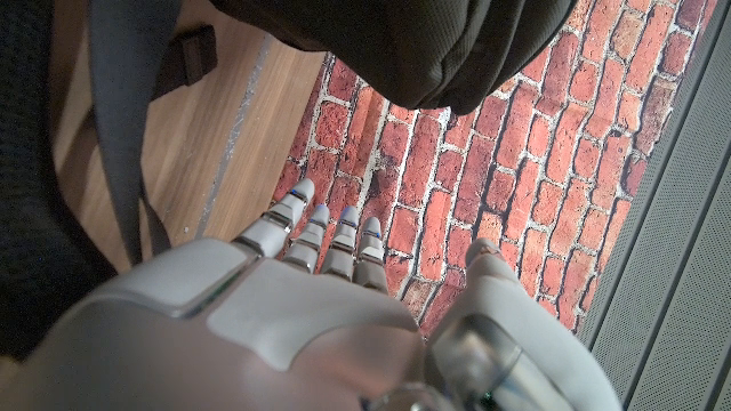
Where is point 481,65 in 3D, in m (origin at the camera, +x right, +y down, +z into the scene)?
(0.060, -0.074, 0.137)

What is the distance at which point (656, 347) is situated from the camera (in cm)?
102.7

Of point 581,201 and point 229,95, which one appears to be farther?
point 581,201

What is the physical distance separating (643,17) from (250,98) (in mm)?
903

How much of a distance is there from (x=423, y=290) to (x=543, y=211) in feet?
1.14

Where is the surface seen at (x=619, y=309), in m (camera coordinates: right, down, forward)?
(1.171, 0.414, 1.189)

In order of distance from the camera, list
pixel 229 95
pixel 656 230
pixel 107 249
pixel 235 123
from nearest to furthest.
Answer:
1. pixel 107 249
2. pixel 229 95
3. pixel 235 123
4. pixel 656 230

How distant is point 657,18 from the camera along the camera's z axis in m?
0.61

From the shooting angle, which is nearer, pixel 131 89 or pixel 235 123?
pixel 131 89

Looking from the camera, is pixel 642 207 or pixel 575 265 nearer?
pixel 575 265

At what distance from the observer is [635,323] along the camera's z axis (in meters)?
1.11

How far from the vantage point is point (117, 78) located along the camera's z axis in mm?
88

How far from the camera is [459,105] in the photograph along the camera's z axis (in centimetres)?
16.3

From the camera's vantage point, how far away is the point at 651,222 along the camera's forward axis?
3.913 ft

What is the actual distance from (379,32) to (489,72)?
68mm

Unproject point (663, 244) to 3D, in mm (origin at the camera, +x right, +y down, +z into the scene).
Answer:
(1301, 125, 1125)

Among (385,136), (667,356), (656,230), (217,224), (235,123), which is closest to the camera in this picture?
(235,123)

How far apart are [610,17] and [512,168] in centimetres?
40.5

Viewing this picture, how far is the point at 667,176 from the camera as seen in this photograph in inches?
47.25

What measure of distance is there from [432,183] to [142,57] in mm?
513

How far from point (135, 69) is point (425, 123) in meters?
0.52

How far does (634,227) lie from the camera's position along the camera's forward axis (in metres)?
1.25

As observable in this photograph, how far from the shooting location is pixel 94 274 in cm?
9.1
